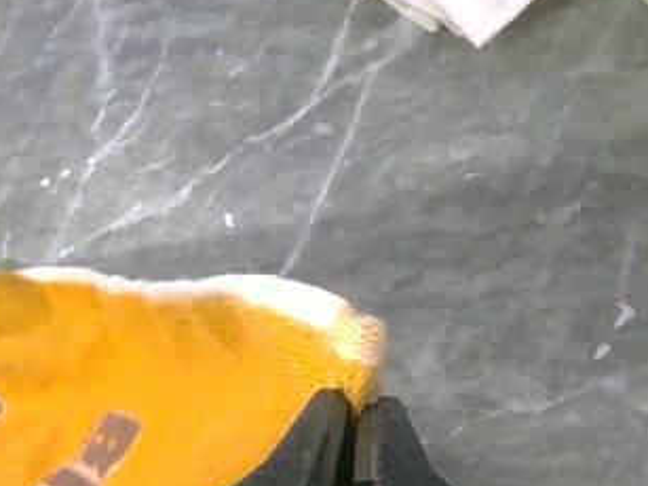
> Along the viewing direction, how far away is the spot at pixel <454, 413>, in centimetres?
33.8 centimetres
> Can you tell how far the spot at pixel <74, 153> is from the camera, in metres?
0.421 metres
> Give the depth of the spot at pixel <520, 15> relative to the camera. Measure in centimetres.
36.6 centimetres
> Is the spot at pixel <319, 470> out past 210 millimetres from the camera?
no
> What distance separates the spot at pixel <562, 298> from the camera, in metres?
0.335 metres
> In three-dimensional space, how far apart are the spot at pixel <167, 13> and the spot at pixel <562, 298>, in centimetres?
21.7 centimetres
